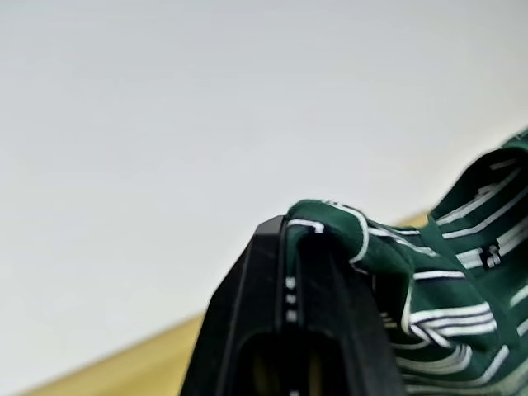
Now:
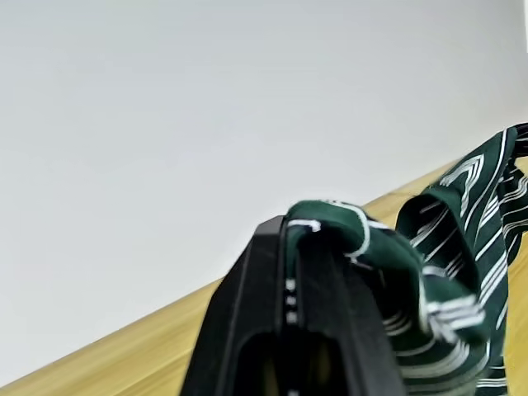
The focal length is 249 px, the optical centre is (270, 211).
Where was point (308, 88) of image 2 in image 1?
[353, 106]
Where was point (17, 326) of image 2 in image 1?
[46, 340]
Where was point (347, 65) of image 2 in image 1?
[398, 81]
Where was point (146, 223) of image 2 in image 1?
[178, 242]
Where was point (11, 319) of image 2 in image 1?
[40, 333]
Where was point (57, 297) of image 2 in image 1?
[87, 313]
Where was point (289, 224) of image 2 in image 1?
on the gripper
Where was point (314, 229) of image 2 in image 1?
on the gripper
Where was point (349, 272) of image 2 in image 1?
on the gripper
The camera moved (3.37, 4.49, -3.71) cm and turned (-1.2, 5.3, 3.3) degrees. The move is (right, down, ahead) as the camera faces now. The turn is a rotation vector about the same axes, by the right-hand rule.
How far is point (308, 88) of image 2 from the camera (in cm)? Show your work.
Same point in image 1: (353, 106)
Lens distortion: small
Corrected for the turn = (353, 106) rotated by (1.2, -5.3, -3.3) degrees = (323, 99)
Disparity in x = 323 - 308 = 15 px
Pixels from centre = 323 - 270 = 53 px
Depth = (focal length · move right - pixels from centre · move ahead) / disparity = (249 · 3.37 - 53 · (-3.71)) / 15 = (839.13 - (-196.63)) / 15 = 1035.76 / 15 = 69.1 cm
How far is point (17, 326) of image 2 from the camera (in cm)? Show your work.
Same point in image 1: (46, 340)
Lens distortion: small
Corrected for the turn = (46, 340) rotated by (1.2, -5.3, -3.3) degrees = (12, 359)
Disparity in y = 359 - 326 = 33 px
Pixels from centre = 359 - 211 = 148 px
Depth = (focal length · move down - pixels from centre · move ahead) / disparity = (249 · 4.49 - 148 · (-3.71)) / 33 = (1118.01 - (-549.08)) / 33 = 1667.09 / 33 = 50.5 cm
